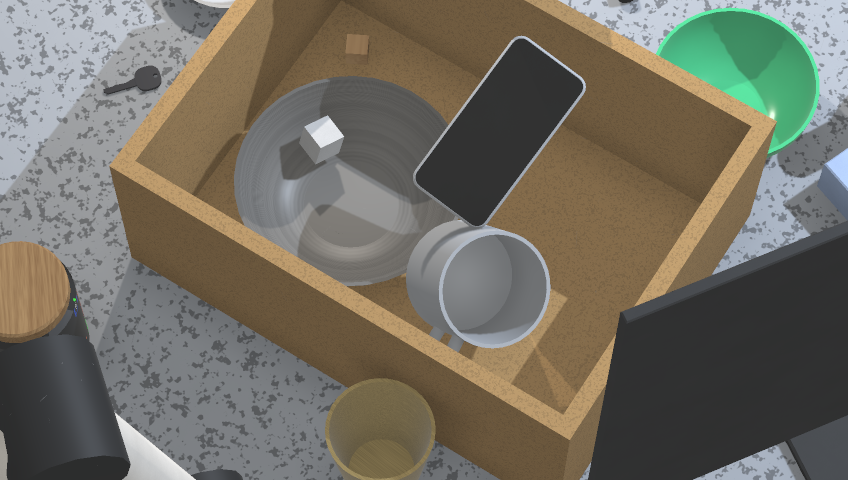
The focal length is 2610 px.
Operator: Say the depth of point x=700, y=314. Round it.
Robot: 1.5 meters.
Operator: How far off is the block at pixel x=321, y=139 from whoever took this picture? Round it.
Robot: 2.1 meters.
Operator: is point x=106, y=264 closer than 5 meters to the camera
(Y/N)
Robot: Y.
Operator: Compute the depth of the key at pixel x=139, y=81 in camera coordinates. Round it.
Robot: 2.2 meters.
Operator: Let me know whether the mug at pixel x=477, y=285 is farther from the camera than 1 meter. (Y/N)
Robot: Y.
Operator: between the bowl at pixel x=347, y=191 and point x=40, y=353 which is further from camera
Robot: The bowl at pixel x=347, y=191.
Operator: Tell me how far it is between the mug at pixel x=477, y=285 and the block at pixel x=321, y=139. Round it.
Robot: 0.2 meters.
